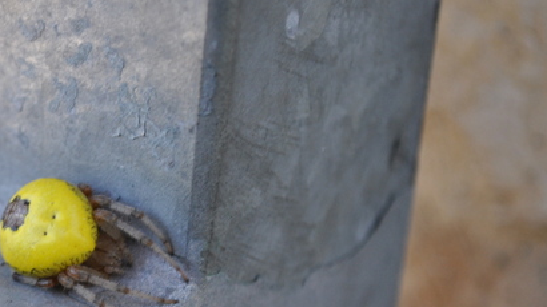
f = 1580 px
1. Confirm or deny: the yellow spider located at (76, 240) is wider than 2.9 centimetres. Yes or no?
No
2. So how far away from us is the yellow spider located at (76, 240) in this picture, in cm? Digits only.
19.2
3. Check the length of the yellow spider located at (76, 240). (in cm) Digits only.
2.4
